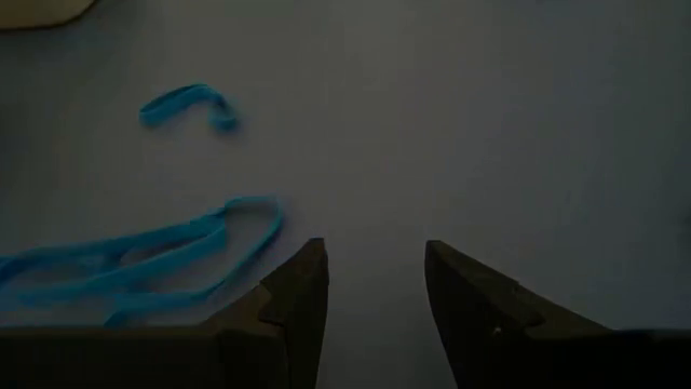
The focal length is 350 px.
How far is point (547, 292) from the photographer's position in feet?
0.41

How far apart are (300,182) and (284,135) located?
0.03 m

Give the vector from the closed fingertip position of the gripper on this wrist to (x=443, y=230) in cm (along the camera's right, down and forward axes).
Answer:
(2.9, -0.6, 3.4)

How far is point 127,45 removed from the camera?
253 millimetres

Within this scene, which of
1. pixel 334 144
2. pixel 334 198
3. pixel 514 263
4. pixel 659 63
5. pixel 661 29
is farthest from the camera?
pixel 661 29

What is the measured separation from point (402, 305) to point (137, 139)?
0.540ft

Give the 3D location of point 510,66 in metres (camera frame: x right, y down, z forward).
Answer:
(0.097, -0.079, 0.208)

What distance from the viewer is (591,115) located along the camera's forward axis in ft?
0.59

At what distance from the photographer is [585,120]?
0.18 meters

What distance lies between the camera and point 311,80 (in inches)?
8.35

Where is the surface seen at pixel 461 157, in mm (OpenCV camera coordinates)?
(54, -19, 167)

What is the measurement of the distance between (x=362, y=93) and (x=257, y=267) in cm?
11.7

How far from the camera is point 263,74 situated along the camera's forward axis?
21.9 cm

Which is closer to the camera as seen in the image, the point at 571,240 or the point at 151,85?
the point at 571,240

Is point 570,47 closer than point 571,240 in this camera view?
No

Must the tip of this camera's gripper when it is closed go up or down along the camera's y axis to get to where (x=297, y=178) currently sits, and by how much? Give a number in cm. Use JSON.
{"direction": "up", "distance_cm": 2.8}

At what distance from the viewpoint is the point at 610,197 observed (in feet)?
0.49

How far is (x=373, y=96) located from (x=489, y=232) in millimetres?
101

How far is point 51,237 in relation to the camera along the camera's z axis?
154 mm

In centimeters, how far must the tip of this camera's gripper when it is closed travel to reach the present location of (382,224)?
3.9

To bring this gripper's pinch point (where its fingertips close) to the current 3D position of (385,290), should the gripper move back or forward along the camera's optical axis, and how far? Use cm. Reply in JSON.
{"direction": "forward", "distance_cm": 2.1}

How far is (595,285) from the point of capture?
0.13 metres

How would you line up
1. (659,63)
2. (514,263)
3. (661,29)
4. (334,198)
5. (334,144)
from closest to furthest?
(514,263) < (334,198) < (334,144) < (659,63) < (661,29)

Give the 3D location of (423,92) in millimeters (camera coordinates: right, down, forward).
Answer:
(43, -60, 199)

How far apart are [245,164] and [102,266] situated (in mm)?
73

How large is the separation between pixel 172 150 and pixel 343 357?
0.14 m
